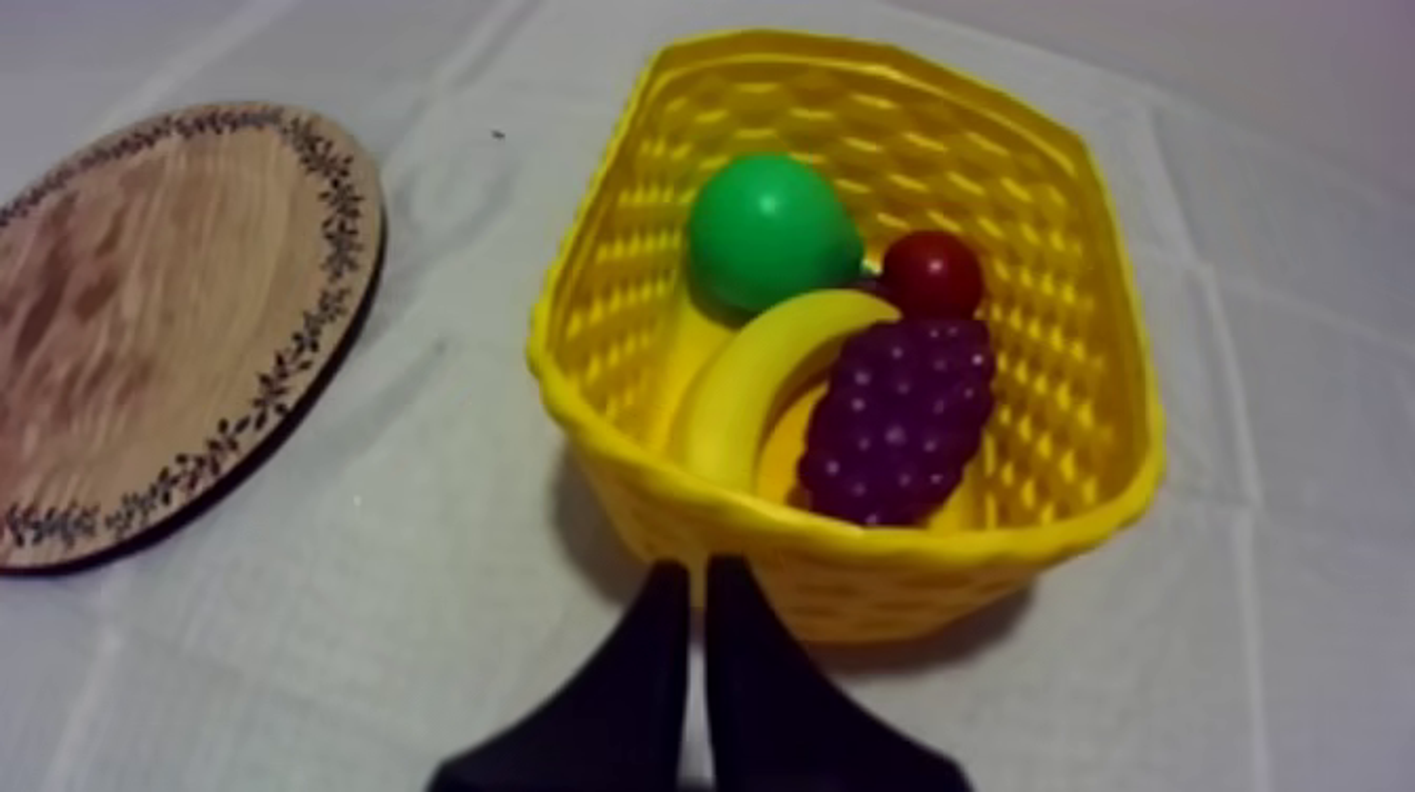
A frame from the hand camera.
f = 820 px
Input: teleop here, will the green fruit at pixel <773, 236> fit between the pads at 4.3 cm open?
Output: nope
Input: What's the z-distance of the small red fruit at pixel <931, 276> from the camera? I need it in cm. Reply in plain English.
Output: The range from the camera to the small red fruit at pixel <931, 276> is 33.7 cm.
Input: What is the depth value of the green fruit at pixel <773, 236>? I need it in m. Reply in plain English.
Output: The distance between the lens and the green fruit at pixel <773, 236> is 0.318 m.
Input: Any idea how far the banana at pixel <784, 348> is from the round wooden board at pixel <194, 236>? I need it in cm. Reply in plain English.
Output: The banana at pixel <784, 348> and the round wooden board at pixel <194, 236> sit about 31.1 cm from each other.
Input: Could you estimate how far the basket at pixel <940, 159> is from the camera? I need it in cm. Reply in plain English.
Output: Relative to the camera, the basket at pixel <940, 159> sits at a depth of 34.3 cm.
